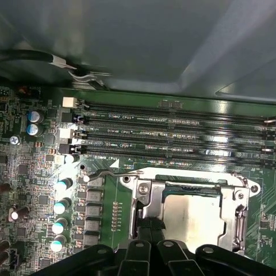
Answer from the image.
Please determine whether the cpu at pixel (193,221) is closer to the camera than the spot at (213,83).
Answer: no
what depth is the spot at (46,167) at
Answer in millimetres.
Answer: approx. 164mm
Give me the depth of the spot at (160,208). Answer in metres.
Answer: approx. 0.160m
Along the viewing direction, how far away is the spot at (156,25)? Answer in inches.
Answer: approx. 3.1in
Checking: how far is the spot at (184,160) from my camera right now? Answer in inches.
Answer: approx. 6.5in
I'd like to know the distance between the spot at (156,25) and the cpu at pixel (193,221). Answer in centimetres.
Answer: approx. 13.0cm
